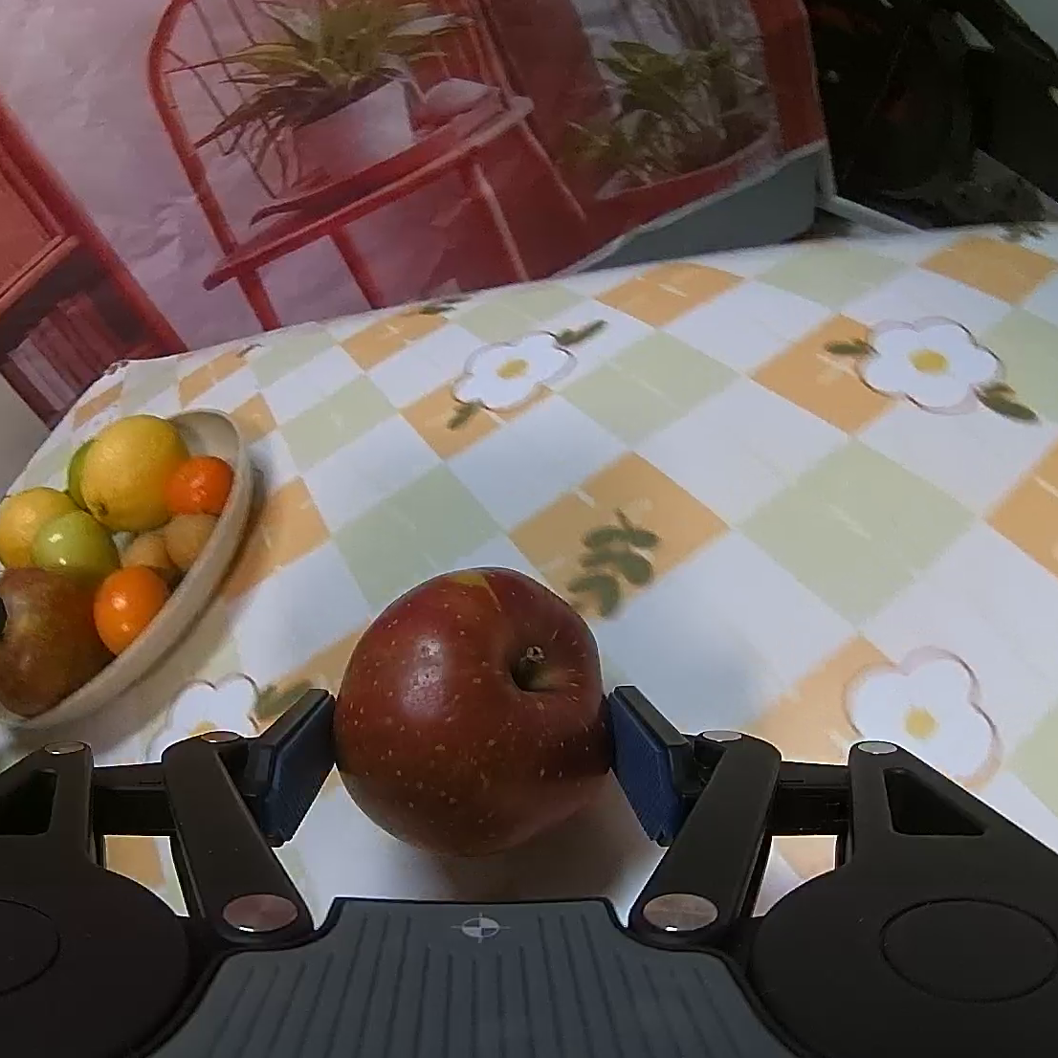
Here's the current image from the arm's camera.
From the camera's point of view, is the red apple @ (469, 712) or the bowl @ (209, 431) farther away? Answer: The bowl
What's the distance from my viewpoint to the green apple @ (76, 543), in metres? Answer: 0.302m
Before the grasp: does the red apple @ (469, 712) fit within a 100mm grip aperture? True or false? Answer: True
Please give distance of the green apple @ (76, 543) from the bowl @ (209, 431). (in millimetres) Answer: 95mm
